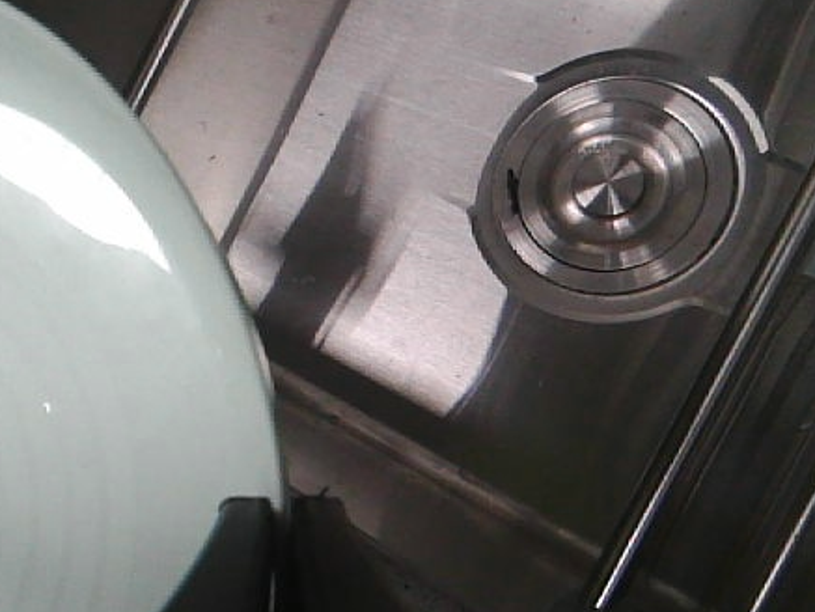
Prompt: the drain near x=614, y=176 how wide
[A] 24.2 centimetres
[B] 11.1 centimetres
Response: [B]

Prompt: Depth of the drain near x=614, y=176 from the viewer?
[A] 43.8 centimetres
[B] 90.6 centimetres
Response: [A]

